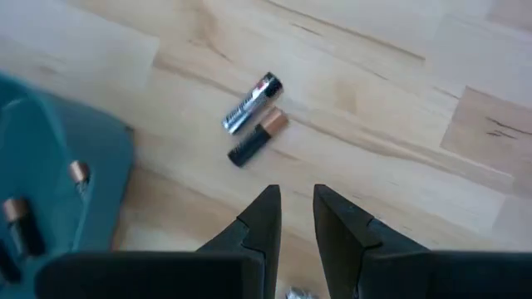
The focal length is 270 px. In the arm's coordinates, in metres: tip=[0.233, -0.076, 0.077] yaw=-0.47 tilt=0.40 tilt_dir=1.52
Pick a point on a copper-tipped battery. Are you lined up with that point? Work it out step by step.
Copper-tipped battery: pixel (274, 121)
Where the gripper would land: (305, 178)
Error right in the picture ≈ -0.021 m
Error up in the picture ≈ 0.041 m
Picture right, in the arm's axes = (cos(yaw), sin(yaw)) = (cos(-0.47), sin(-0.47)) = (0.892, -0.453)
Picture up, in the arm's axes = (-sin(yaw), cos(yaw)) = (0.453, 0.892)
Move = error right · picture right + error up · picture up = -0.021 · (0.892, -0.453) + 0.041 · (0.453, 0.892) = (0.000, 0.046) m
New position = tip + move = (0.233, -0.076) + (0.000, 0.046) = (0.233, -0.030) m
Distance to move = √(0.000² + 0.046²) = 0.046 m
Lined up (within 0.02 m)? 0.046 ≥ 0.02, so no
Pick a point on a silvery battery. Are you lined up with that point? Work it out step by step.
Silvery battery: pixel (268, 86)
Where the gripper would land: (305, 178)
Error right in the picture ≈ -0.025 m
Error up in the picture ≈ 0.066 m
Picture right, in the arm's axes = (cos(yaw), sin(yaw)) = (cos(-0.47), sin(-0.47)) = (0.892, -0.453)
Picture up, in the arm's axes = (-sin(yaw), cos(yaw)) = (0.453, 0.892)
Move = error right · picture right + error up · picture up = -0.025 · (0.892, -0.453) + 0.066 · (0.453, 0.892) = (0.008, 0.070) m
New position = tip + move = (0.233, -0.076) + (0.008, 0.070) = (0.241, -0.006) m
Distance to move = √(0.008² + 0.070²) = 0.070 m
Lined up (within 0.02 m)? 0.070 ≥ 0.02, so no
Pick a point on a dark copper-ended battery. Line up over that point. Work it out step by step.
Dark copper-ended battery: pixel (27, 237)
Where the gripper would land: (305, 178)
Error right in the picture ≈ -0.216 m
Error up in the picture ≈ -0.048 m
Picture right, in the arm's axes = (cos(yaw), sin(yaw)) = (cos(-0.47), sin(-0.47)) = (0.892, -0.453)
Picture up, in the arm's axes = (-sin(yaw), cos(yaw)) = (0.453, 0.892)
Move = error right · picture right + error up · picture up = -0.216 · (0.892, -0.453) + (-0.048) · (0.453, 0.892) = (-0.214, 0.055) m
New position = tip + move = (0.233, -0.076) + (-0.214, 0.055) = (0.019, -0.021) m
Distance to move = √((-0.214)² + 0.055²) = 0.221 m
Lined up before moving (within 0.02 m)? 0.221 ≥ 0.02, so no
